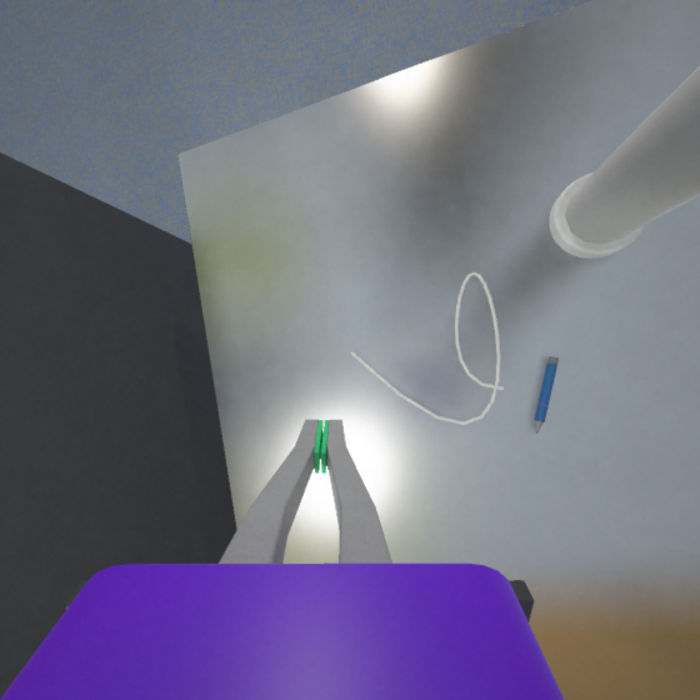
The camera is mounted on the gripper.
**How much more remote from the camera is the spot at pixel x=30, y=328 than the pen at x=545, y=391?**
Around 0.076 m.

**From where this photo was taken, how far away is the spot at pixel x=309, y=523?**
Around 0.457 m.

**Is the spot at pixel x=608, y=486 more than 0.77 m from where the picture was taken?**
No.

**How far would I have to move to get from the spot at pixel x=515, y=361 to the pen at x=545, y=391 in a straight line?**
Around 0.045 m.

**What's the distance to the spot at pixel x=324, y=226 from the camera position?**
Around 0.461 m.

**what's the real distance the spot at pixel x=514, y=355 to the spot at pixel x=324, y=226**
Around 0.291 m.

**Estimate the real-world distance between the spot at pixel x=309, y=523 and the spot at pixel x=608, y=486.**
Around 0.356 m.

